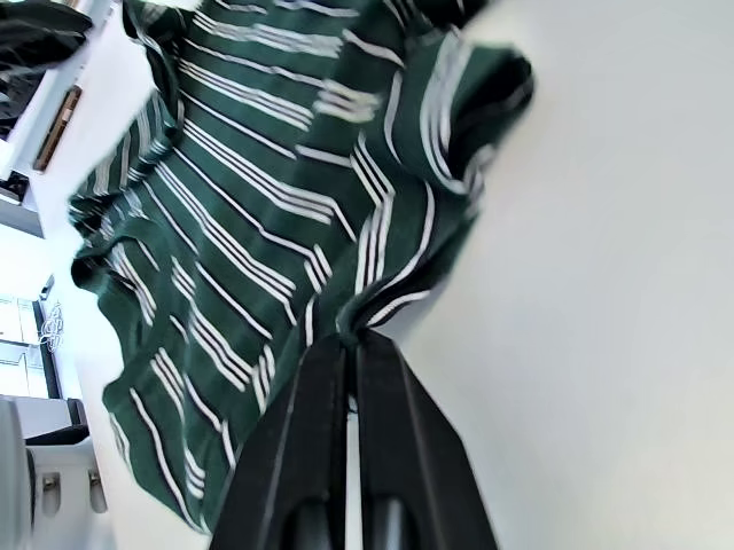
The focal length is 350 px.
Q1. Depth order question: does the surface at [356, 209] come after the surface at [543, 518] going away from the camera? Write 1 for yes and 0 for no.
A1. 1

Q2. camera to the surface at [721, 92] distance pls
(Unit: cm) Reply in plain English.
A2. Relative to the camera, the surface at [721, 92] sits at a depth of 11.2 cm.

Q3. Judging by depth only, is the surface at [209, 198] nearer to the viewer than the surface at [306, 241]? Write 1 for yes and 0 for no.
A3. 0

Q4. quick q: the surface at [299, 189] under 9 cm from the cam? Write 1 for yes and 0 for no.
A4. 0

